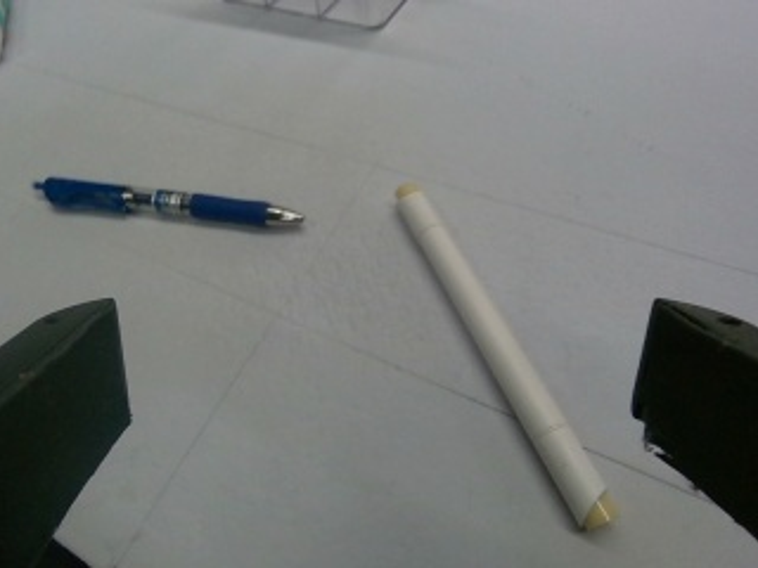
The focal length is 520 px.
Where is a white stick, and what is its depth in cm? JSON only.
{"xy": [581, 483], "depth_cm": 16.3}
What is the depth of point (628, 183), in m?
0.228
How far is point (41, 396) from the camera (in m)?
0.066
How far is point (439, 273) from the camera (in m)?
0.213
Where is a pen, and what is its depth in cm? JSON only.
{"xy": [72, 195], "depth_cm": 25.9}
